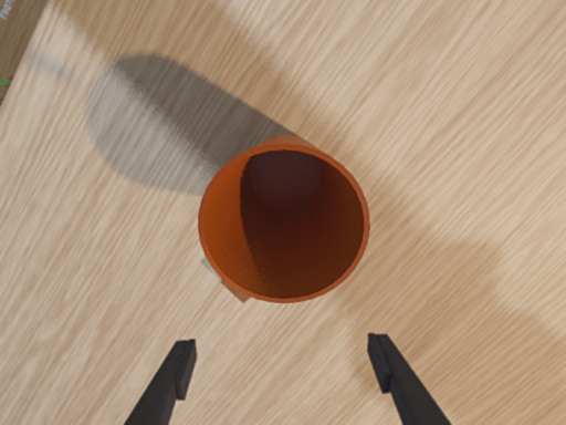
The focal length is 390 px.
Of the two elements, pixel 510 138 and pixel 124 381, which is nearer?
pixel 510 138

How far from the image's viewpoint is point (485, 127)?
0.953 ft

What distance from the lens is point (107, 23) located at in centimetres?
26.9

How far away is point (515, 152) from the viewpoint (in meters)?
0.296

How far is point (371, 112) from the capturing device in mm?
288

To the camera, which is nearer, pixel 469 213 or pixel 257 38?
pixel 257 38

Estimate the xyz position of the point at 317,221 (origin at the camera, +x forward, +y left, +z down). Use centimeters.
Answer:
(27.1, -2.4, 0.7)

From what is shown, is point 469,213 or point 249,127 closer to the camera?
point 249,127

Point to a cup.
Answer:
[283, 221]

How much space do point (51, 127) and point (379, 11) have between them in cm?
25.5

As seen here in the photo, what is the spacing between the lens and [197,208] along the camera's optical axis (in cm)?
31.6

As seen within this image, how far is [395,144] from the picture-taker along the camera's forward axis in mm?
296

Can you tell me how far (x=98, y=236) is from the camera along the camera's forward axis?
0.325m

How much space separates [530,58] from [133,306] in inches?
14.66

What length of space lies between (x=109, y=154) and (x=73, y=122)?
3.4cm

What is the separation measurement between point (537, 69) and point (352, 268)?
20.8 cm

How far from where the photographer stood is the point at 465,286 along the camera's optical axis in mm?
337

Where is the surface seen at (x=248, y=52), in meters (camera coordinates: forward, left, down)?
(0.275, 0.025, -0.113)
